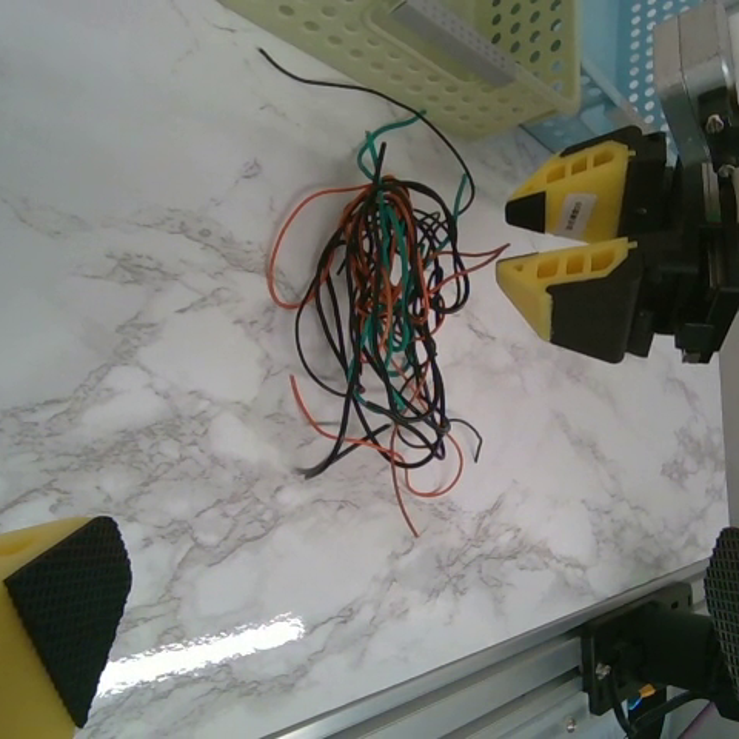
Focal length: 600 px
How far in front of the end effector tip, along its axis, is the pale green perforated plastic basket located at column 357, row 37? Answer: Approx. 28.4 centimeters.
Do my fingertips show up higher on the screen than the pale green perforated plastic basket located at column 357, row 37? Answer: No.
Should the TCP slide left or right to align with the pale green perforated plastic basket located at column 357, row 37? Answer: Left, as far as I can tell.
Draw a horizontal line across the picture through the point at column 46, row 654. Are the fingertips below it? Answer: No.
